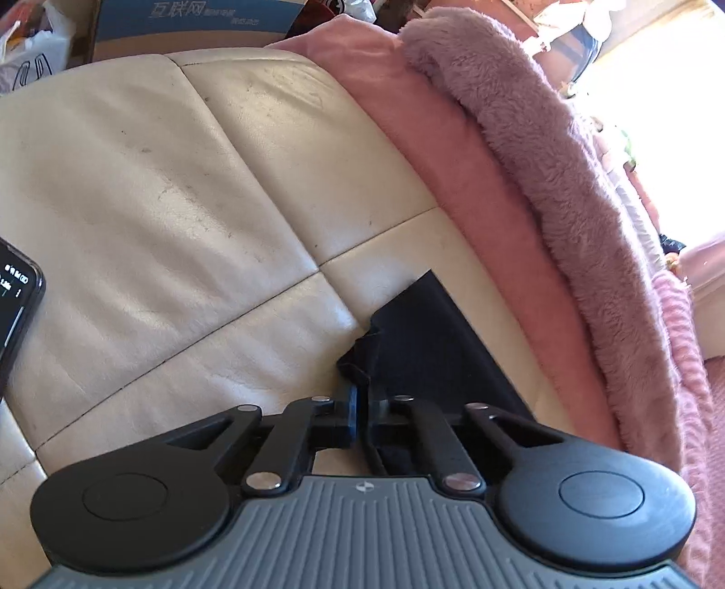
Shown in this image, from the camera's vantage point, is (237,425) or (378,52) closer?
(237,425)

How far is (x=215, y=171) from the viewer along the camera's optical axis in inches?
7.72

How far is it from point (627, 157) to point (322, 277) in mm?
2364

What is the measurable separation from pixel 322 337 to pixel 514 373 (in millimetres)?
212

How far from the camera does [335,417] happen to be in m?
0.10

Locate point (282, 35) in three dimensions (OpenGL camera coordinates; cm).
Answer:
(-25.8, 83.9, -80.2)

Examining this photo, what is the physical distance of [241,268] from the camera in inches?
7.33

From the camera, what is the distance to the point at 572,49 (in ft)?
3.89

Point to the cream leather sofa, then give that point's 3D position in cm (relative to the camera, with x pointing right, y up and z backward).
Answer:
[181, 204], at (-11.0, 5.8, -17.6)

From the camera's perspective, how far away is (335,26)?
316 mm

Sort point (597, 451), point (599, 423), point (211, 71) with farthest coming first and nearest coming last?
point (599, 423) > point (211, 71) > point (597, 451)

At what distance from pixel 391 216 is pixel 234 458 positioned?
24.4 cm

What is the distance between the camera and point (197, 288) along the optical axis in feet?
0.55

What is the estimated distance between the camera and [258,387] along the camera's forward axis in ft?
0.55

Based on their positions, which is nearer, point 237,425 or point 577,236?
point 237,425

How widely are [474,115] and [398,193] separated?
0.13 metres

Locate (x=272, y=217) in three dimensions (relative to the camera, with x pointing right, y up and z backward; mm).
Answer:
(-59, 54, -210)

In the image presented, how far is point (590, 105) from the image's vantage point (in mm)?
1454
